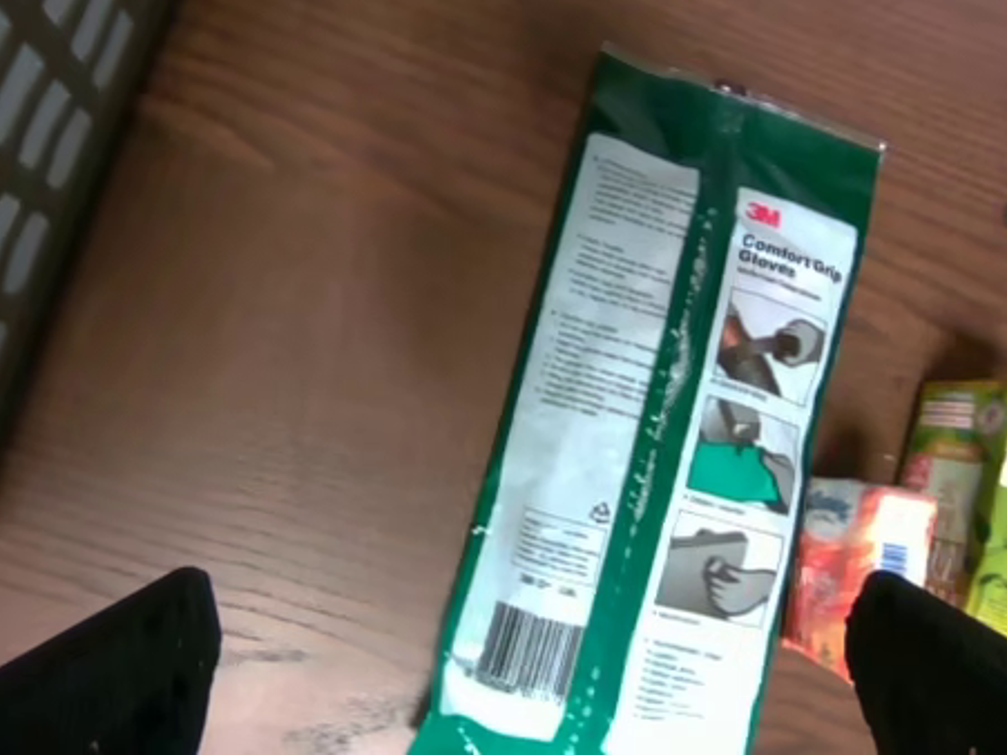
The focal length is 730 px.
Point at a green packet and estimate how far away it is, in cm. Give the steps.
Location: (668, 398)
Edges: (507, 402), (803, 481)
Span in the image = sqrt((803 - 507)**2 + (481 - 402)**2) = 306 px
True span ~ 13.2 cm
Depth = focal length * true span / span in the image = 730 * 13.2 / 306 = 31.5 cm
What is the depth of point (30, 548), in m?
0.27
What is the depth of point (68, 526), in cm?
27.0
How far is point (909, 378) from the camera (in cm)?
33.3
